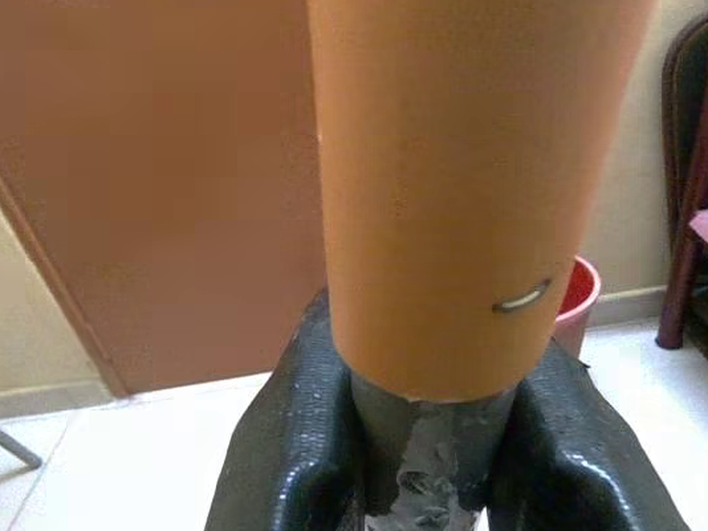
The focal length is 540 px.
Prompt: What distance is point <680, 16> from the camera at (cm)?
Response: 90.2 cm.

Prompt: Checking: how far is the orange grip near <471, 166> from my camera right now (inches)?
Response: 2.1 in.

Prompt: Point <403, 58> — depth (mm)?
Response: 49 mm.

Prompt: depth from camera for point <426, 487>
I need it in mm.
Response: 68 mm.

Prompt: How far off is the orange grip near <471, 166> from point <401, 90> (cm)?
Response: 1.0 cm.

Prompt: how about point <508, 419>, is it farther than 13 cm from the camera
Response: No.

